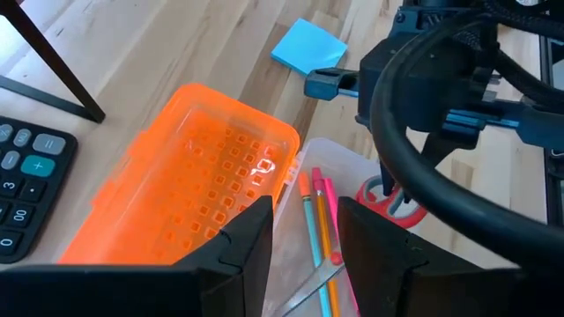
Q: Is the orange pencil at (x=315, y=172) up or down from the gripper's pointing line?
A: Down.
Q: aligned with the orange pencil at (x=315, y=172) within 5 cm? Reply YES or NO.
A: NO.
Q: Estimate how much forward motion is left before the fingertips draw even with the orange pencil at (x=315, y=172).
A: Roughly 191 mm.
